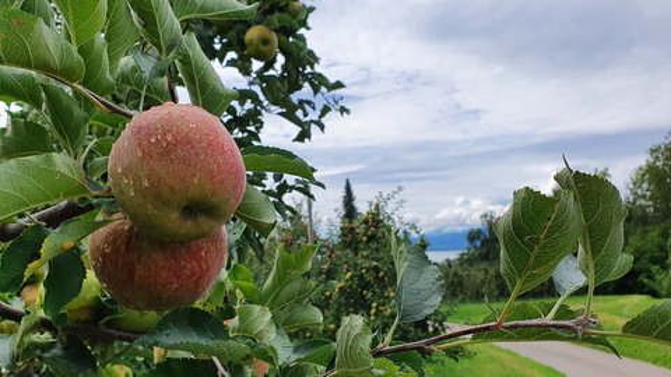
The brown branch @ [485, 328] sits 0.465 m from the camera.
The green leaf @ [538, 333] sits 0.458 m from the camera.
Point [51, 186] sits 0.432 m from the camera.
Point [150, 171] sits 0.414 m from the camera.
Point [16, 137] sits 0.482 m from the camera.
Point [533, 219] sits 0.422 m from the camera.
